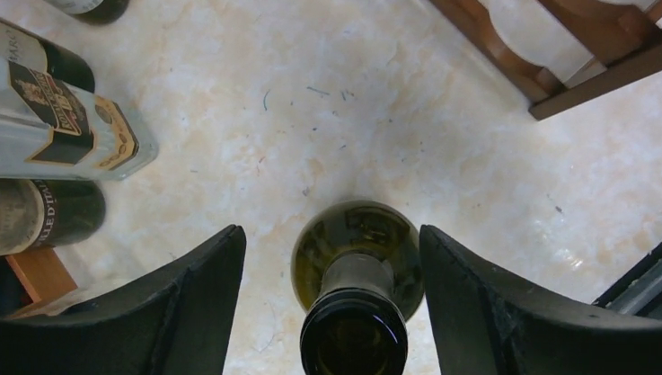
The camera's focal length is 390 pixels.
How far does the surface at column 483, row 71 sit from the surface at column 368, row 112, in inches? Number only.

4.7

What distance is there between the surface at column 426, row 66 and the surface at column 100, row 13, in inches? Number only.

13.2

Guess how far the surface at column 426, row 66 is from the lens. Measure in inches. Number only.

15.1

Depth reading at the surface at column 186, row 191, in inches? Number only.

15.9

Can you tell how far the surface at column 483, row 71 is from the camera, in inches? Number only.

14.9

